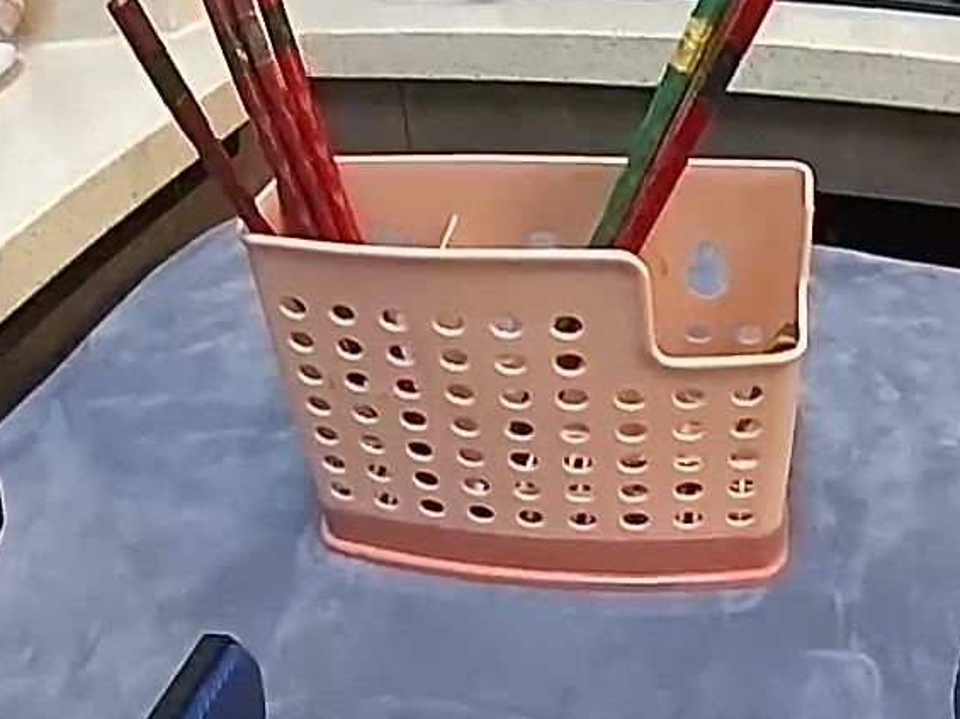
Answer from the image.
**How much distance separates the camera from the red chopstick @ column 136, row 28?**
25.8 cm

**Tell me if the pink perforated utensil basket @ column 513, row 403 would slide into a 30 cm opening without touching the sides.**
yep

**how far away is the pink perforated utensil basket @ column 513, row 403 from the camera in this shot**
34.9 cm

